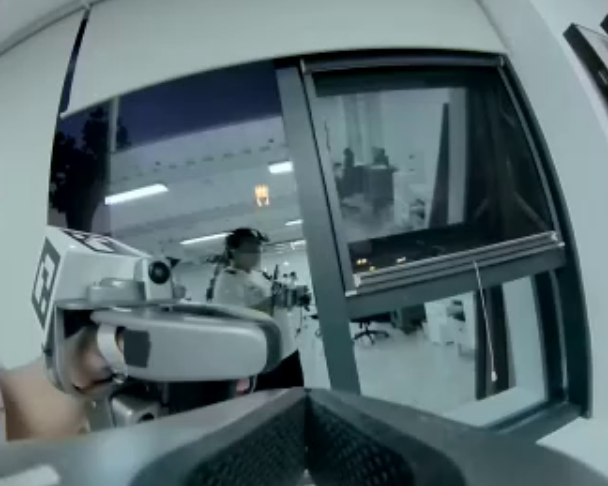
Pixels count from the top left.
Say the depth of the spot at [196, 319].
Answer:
approx. 12.4 centimeters
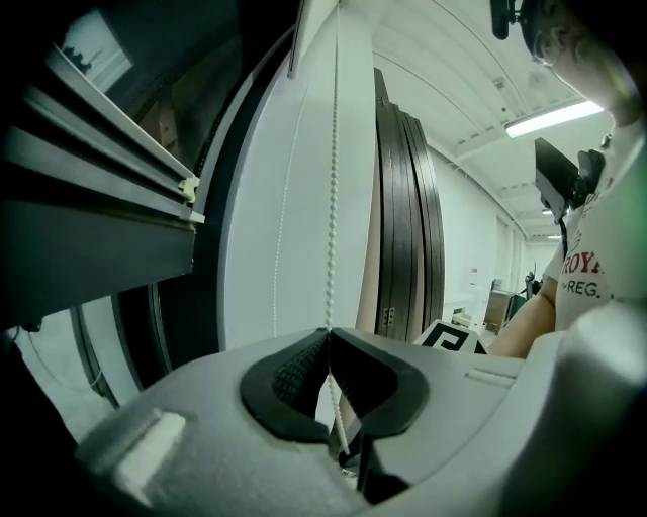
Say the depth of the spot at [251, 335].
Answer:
approx. 23.2 centimeters
